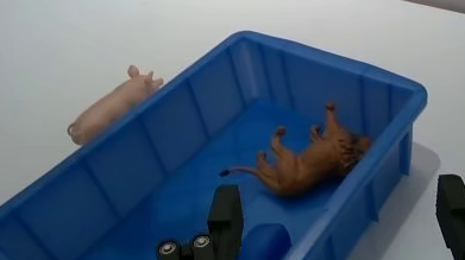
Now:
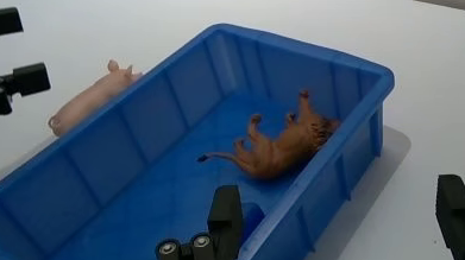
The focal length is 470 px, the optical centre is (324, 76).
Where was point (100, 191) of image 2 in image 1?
[119, 203]
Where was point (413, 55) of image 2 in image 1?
[441, 67]
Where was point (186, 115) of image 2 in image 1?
[207, 125]
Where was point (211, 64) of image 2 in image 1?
[234, 73]
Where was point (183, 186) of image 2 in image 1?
[204, 200]
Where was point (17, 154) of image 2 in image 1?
[35, 160]
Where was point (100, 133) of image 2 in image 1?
[120, 144]
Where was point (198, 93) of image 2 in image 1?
[220, 102]
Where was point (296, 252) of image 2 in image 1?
out of view
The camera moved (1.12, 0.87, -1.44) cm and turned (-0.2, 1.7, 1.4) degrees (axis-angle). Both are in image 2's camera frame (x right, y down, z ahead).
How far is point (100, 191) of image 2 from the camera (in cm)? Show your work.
In image 1: (119, 203)
Lens distortion: small
With the camera's turn undone = (119, 203) rotated by (0.2, -1.7, -1.4) degrees = (106, 208)
Disparity in y = 208 − 191 = 17 px
Pixels from centre = 208 − 76 = 132 px
Depth = (focal length × move down − pixels from centre × move ahead) ÷ disparity = (470 × 0.87 − 132 × (-1.44)) ÷ 17 = (408.9 − (-190.08)) ÷ 17 = 598.98 ÷ 17 = 35.2 cm
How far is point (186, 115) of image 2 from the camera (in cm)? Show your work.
In image 1: (207, 125)
Lens distortion: small
With the camera's turn undone = (207, 125) rotated by (0.2, -1.7, -1.4) degrees = (193, 127)
Disparity in y = 127 − 115 = 12 px
Pixels from centre = 127 − 76 = 51 px
Depth = (focal length × move down − pixels from centre × move ahead) ÷ disparity = (470 × 0.87 − 51 × (-1.44)) ÷ 12 = (408.9 − (-73.44)) ÷ 12 = 482.34 ÷ 12 = 40.2 cm
